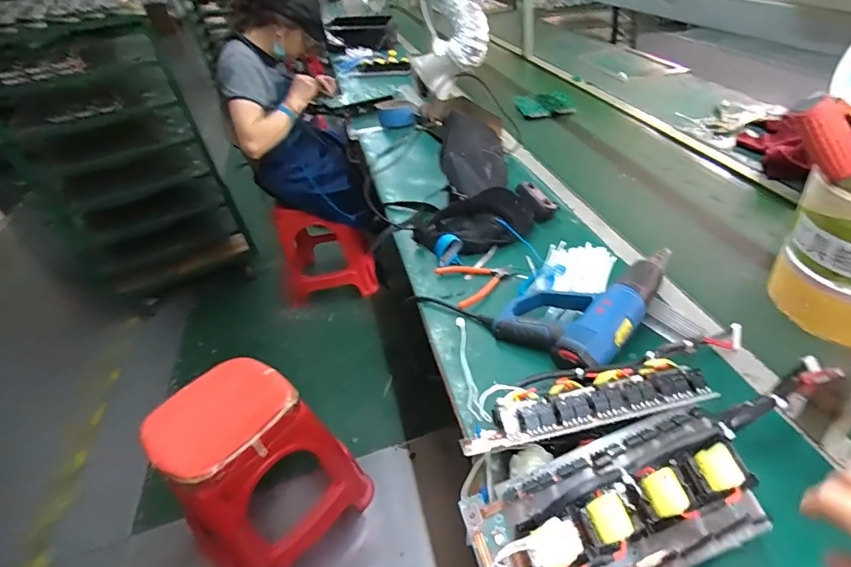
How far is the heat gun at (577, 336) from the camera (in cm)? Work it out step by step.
Edges: (489, 328), (665, 268)
Real size across the line of sight ~ 30.1 cm
Size in the image = sqrt((665 - 489)**2 + (328 - 268)**2) = 186 px
Focal length ~ 460 px
Depth = focal length * real size / size in the image = 460 * 30.1 / 186 = 74.4 cm
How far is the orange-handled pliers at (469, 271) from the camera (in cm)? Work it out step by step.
Edges: (434, 273), (508, 273)
Real size across the line of sight ~ 14.0 cm
Size in the image = 508 - 434 = 74 px
Depth = focal length * real size / size in the image = 460 * 14.0 / 74 = 87.0 cm
